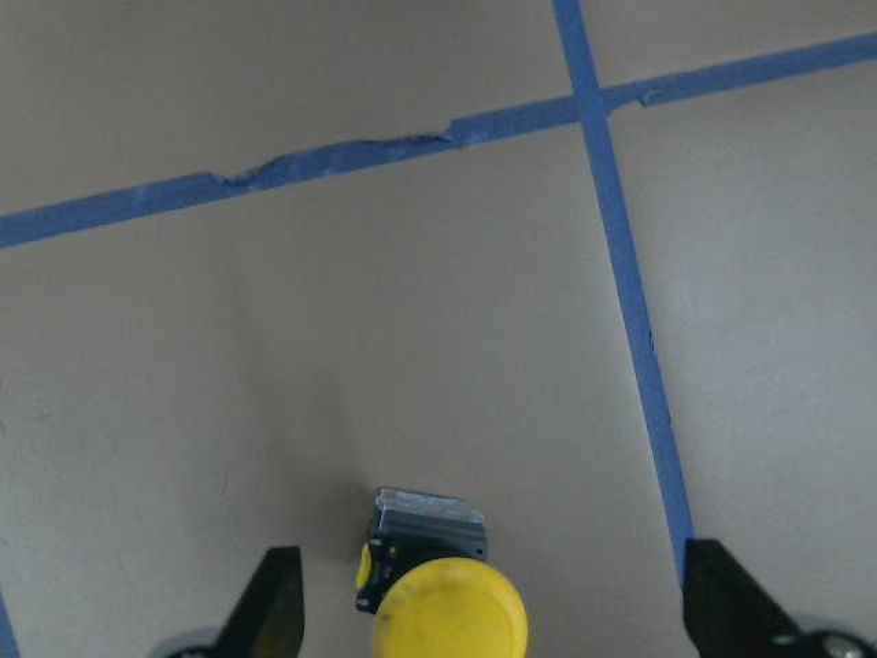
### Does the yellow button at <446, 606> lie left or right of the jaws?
left

